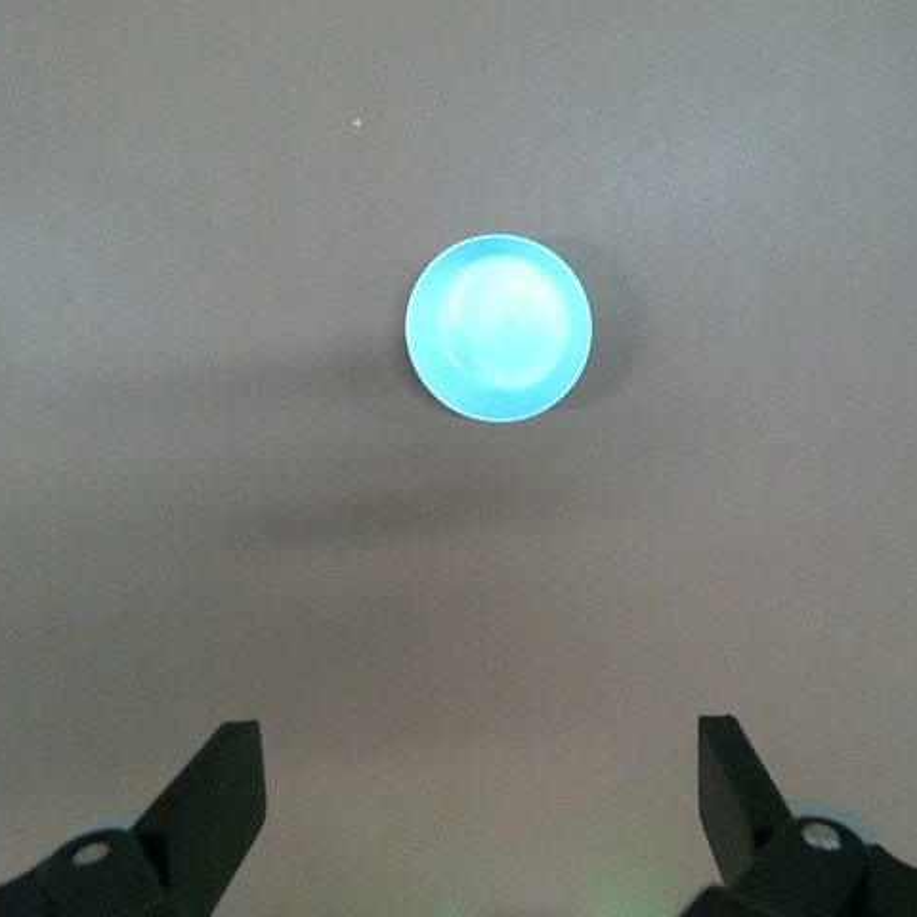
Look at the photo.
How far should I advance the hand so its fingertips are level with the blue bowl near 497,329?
14.5 inches
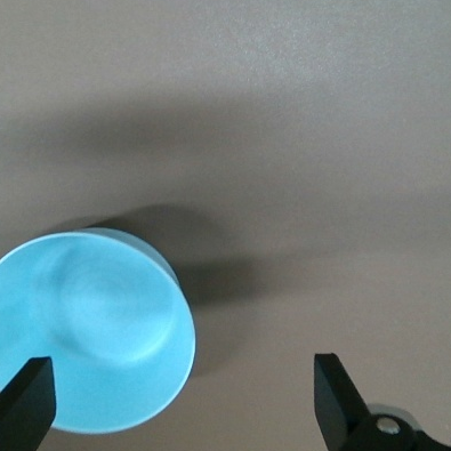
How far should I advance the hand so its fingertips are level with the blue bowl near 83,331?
4.6 inches
